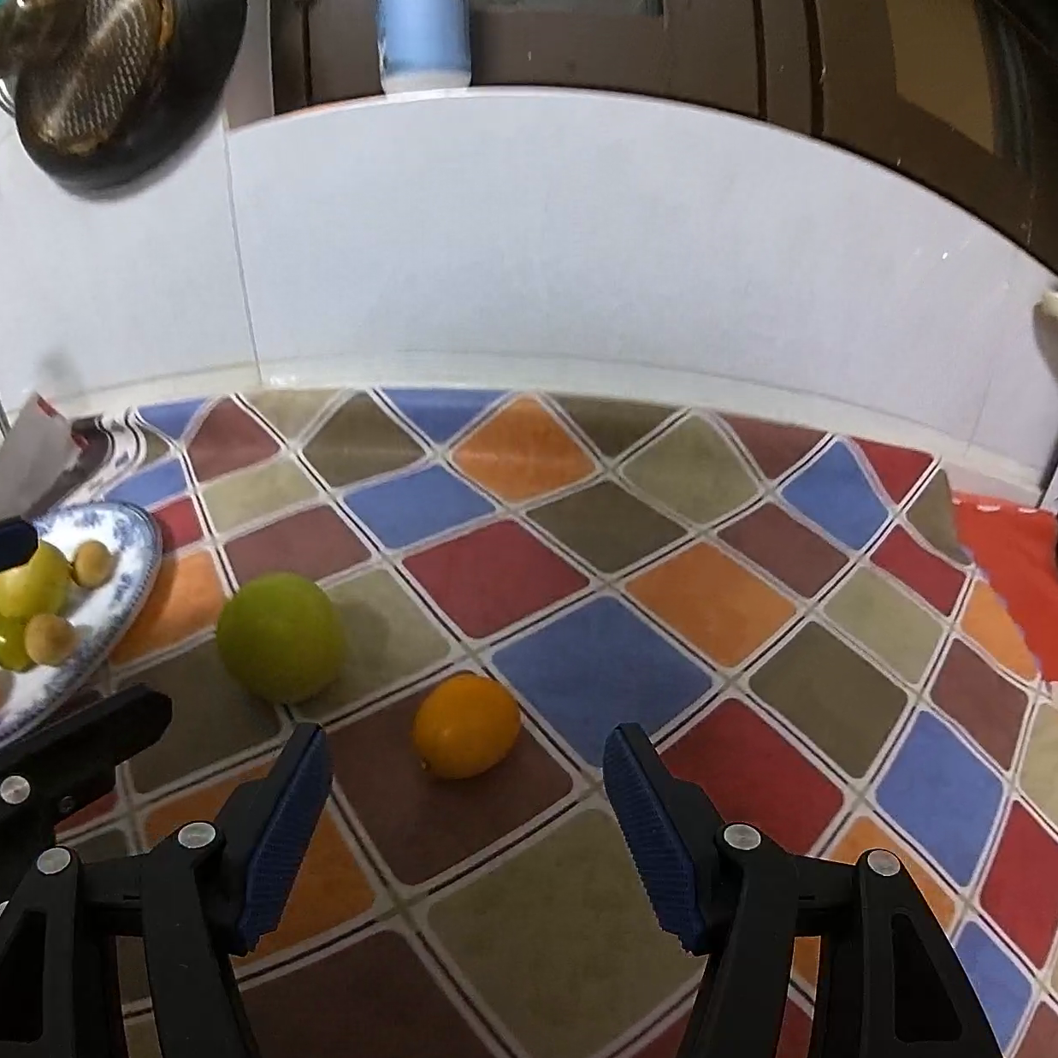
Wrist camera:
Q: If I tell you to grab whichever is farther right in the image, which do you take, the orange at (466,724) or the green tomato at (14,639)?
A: the orange
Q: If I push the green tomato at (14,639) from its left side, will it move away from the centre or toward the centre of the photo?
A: toward the centre
